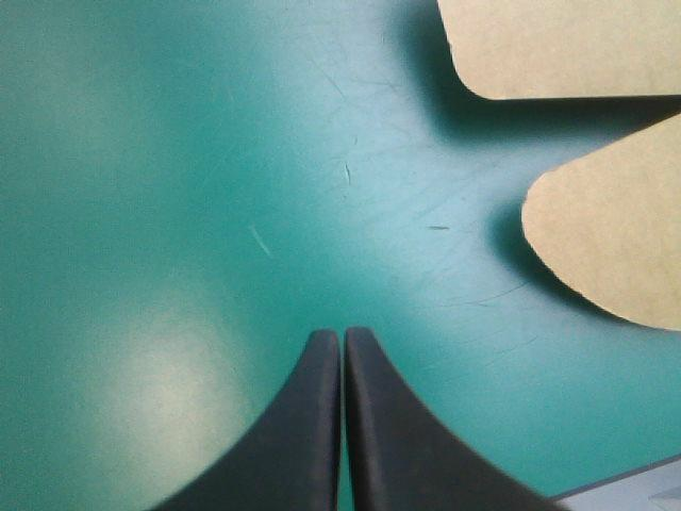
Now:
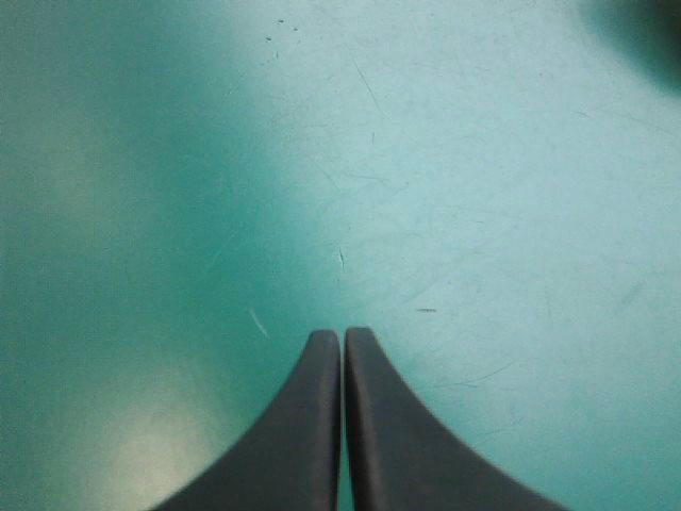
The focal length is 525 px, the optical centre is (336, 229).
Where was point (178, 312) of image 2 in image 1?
[175, 229]
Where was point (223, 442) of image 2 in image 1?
[227, 360]
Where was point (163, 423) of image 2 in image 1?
[165, 341]
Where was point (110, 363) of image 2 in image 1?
[107, 282]
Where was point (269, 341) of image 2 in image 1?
[272, 259]
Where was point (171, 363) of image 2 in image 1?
[171, 282]
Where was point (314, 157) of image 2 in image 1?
[317, 59]
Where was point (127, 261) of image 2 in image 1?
[118, 175]
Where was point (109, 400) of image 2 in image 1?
[108, 319]
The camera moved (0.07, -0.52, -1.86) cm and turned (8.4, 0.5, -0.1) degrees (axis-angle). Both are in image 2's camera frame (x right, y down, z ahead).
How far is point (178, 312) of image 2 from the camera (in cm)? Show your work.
In image 1: (175, 229)
Lens distortion: small
Without the rotation = (175, 229) rotated by (-8.4, -0.5, 0.1) degrees = (168, 306)
Disparity in x = 168 - 178 = -10 px
Pixels from centre = 168 - 336 = -168 px
Depth = (focal length × move right - pixels from centre × move ahead) / disparity = (525 × 0.07 - (-168) × (-1.86)) / (-10) = (36.75 - 312.48) / (-10) = -275.73 / (-10) = 27.6 cm
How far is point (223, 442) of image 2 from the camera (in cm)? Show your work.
In image 1: (227, 360)
Lens distortion: small
Without the rotation = (227, 360) rotated by (-8.4, -0.5, 0.1) degrees = (216, 446)
Disparity in x = 216 - 223 = -7 px, too small to triangulate
Depth by eye ≈ 26.4 cm
